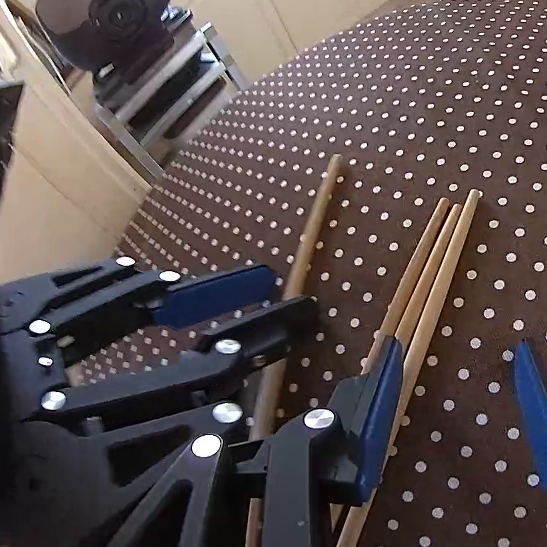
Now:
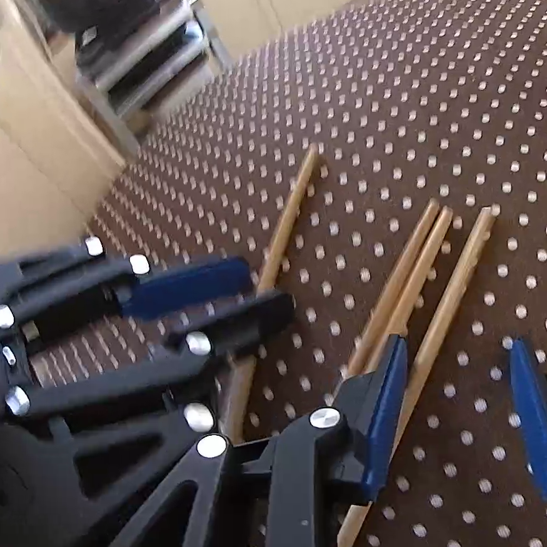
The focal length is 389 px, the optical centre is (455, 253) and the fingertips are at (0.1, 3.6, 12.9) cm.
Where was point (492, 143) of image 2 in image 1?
[497, 139]
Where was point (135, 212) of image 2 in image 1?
[163, 229]
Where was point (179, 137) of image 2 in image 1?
[202, 157]
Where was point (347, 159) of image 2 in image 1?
[361, 164]
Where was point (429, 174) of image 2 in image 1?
[439, 172]
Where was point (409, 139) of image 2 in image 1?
[419, 142]
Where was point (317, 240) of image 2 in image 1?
[337, 242]
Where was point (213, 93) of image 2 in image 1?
[231, 113]
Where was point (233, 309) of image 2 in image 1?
[259, 313]
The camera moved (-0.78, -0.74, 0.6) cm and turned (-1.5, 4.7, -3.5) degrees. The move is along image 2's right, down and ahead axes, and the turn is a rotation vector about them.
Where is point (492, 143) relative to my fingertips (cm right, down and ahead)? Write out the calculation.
Match in image 1: (497, 139)
Lens distortion: small
With the camera's turn undone = (497, 139) rotated by (1.5, -4.7, 3.5) degrees = (472, 130)
Disparity in x = 472 − 492 = -20 px
Pixels from centre = 472 − 455 = 17 px
Depth = (focal length × move right − pixels from centre × move ahead) / disparity = (389 × (-0.78) − 17 × 0.6) / (-20) = (-303.42 − 10.2) / (-20) = -313.62 / (-20) = 15.7 cm
Right of the camera ≈ 1.5 cm
Down from the camera ≈ -4.6 cm
From the fingertips = (right, down, depth) − fingertips = (1.5, -4.6, 15.7) − (0.1, 3.6, 12.9) = (1.4, -8.2, 2.8) cm
Between the fingers? no
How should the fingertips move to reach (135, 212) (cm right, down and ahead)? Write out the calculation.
Match in image 1: (163, 229)
Lens distortion: too large to triangulate
Estimated depth ≈ 17.2 cm
Right of the camera ≈ -19.2 cm
Down from the camera ≈ -2.5 cm
From the fingertips = (right, down, depth) − fingertips = (-19.2, -2.5, 17.2) − (0.1, 3.6, 12.9) = (-19.3, -6.1, 4.3) cm
Between the fingers? no
